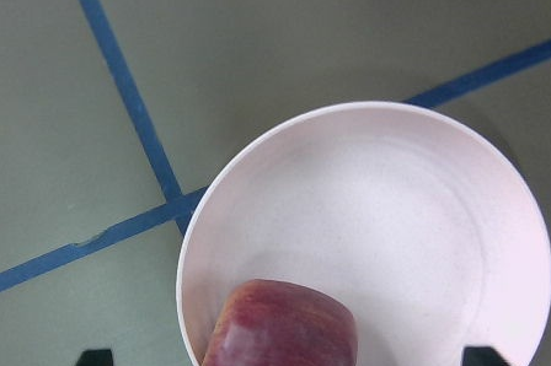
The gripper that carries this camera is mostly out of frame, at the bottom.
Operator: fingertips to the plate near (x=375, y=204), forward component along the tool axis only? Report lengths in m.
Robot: Approx. 0.163 meters
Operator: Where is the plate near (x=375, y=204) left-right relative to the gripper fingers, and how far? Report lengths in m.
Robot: Right by 0.056 meters
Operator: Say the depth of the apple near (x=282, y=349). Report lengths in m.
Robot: Approx. 0.256 meters
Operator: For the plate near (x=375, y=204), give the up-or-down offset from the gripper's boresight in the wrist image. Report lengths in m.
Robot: Up by 0.015 meters
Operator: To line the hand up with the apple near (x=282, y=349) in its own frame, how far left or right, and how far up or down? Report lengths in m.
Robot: Right by 0.003 meters, down by 0.038 meters
